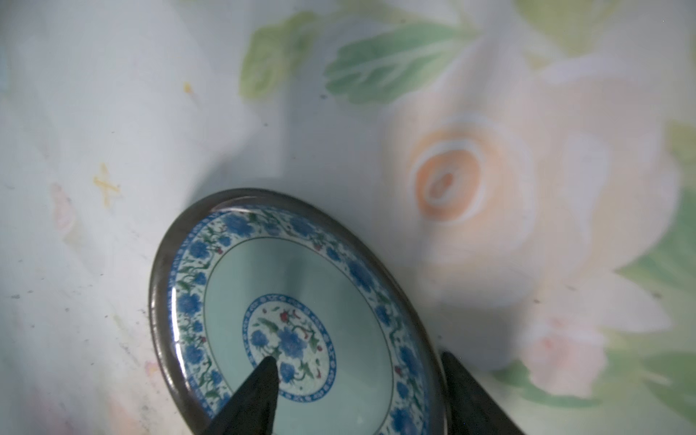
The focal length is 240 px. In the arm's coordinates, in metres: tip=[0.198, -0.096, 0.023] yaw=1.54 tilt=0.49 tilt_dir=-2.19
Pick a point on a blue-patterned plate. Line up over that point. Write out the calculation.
Blue-patterned plate: pixel (266, 283)
Where the gripper would land: (359, 354)
Error right in the picture ≈ -0.046 m
Error up in the picture ≈ 0.023 m
Picture right, in the arm's axes = (cos(yaw), sin(yaw)) = (cos(1.54), sin(1.54)) = (0.031, 1.000)
Picture up, in the arm's axes = (-sin(yaw), cos(yaw)) = (-1.000, 0.031)
Move = error right · picture right + error up · picture up = -0.046 · (0.031, 1.000) + 0.023 · (-1.000, 0.031) = (-0.024, -0.045) m
Goal = tip + move = (0.198, -0.096) + (-0.024, -0.045) = (0.174, -0.141) m
Distance to move = √((-0.024)² + (-0.045)²) = 0.051 m
Lined up already (within 0.02 m)? 0.051 ≥ 0.02, so no
